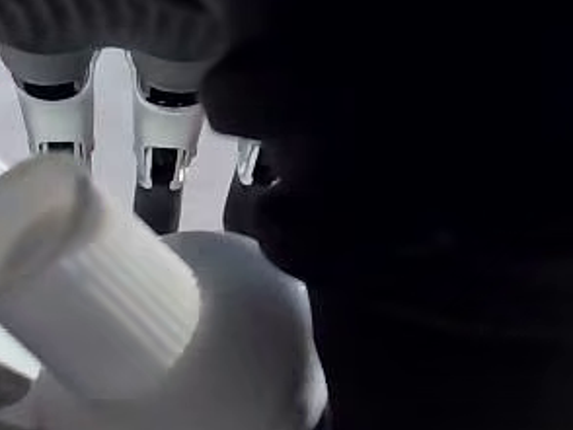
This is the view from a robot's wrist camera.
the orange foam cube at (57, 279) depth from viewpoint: Not in view.
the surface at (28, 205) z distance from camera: 0.08 m.
